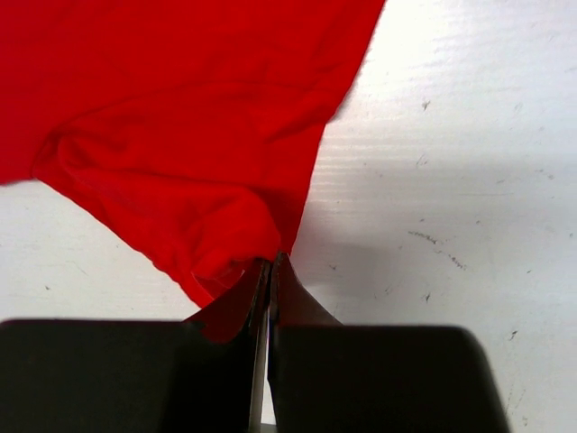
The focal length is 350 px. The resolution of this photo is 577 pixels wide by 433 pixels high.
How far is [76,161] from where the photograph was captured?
20.9cm

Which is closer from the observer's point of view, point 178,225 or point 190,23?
point 190,23

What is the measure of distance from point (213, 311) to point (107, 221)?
0.549ft

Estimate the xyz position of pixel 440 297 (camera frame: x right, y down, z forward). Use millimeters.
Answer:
(85, 42, 197)

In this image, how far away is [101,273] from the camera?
238 mm

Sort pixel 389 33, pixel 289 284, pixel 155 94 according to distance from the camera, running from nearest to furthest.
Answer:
pixel 289 284 → pixel 389 33 → pixel 155 94

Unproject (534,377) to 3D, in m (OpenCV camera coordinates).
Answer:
(0.140, 0.089, 0.200)

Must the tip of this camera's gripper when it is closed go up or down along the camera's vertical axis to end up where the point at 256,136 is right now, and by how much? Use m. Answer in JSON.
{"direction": "up", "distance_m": 0.062}

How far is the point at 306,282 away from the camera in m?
0.210

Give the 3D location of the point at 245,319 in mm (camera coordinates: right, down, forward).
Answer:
(-10, 22, 79)

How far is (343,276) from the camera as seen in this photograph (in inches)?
8.05

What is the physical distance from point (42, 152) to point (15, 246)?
0.259 feet

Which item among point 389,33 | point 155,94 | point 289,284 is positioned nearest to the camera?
point 289,284

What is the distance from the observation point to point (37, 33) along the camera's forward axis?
0.195 meters

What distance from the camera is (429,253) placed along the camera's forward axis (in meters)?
0.190

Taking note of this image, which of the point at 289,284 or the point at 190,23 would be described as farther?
the point at 190,23

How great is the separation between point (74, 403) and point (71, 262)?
249 mm

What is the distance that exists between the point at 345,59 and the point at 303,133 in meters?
0.041

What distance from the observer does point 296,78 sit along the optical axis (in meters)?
0.176

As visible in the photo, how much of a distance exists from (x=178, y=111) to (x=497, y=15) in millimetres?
160

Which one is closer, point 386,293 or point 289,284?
point 289,284

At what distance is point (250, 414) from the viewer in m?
0.073

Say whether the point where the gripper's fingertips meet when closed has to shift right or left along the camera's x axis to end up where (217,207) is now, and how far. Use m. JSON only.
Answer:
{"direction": "left", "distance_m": 0.035}

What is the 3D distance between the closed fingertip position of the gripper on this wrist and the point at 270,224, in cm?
5.3

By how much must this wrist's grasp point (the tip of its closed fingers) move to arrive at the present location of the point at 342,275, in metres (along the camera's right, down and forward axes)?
(0.037, 0.014, 0.055)

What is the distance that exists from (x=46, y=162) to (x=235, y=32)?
0.467 ft

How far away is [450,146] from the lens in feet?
0.567
